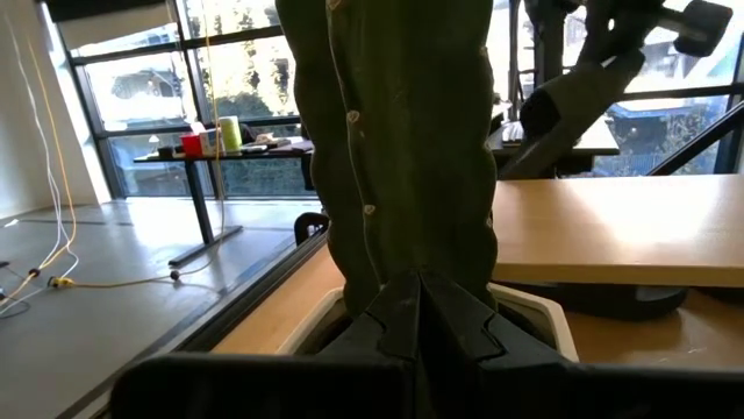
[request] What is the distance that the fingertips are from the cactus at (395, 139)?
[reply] The gap is 1.6 inches.
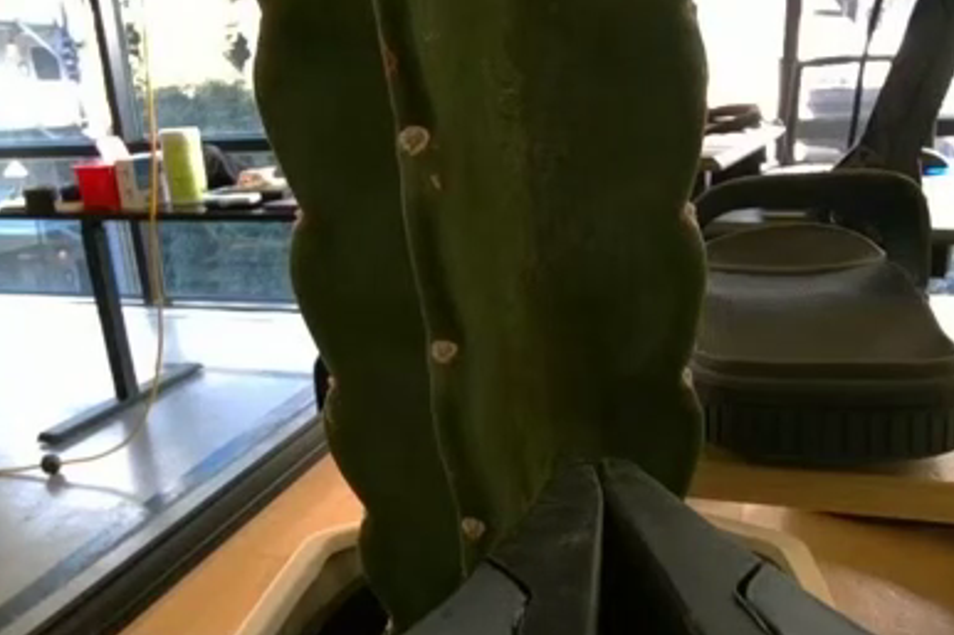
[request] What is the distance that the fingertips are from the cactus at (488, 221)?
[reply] The gap is 1.5 inches.
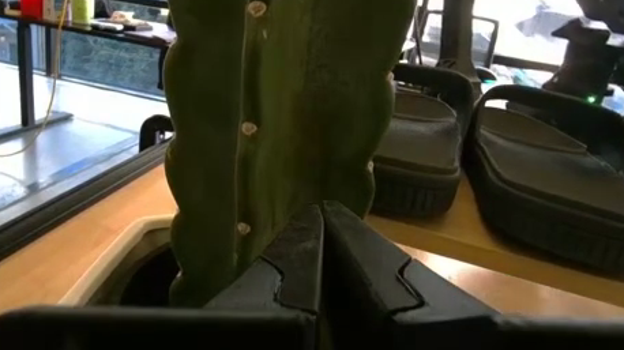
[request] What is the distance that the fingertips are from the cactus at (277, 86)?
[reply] The gap is 1.3 inches.
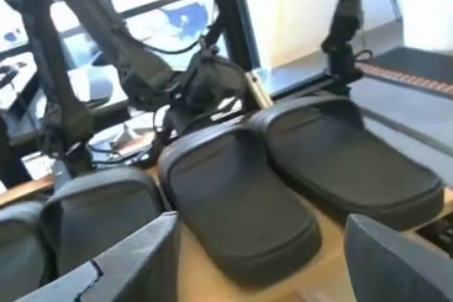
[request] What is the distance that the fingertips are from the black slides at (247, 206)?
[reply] The gap is 7.7 inches.
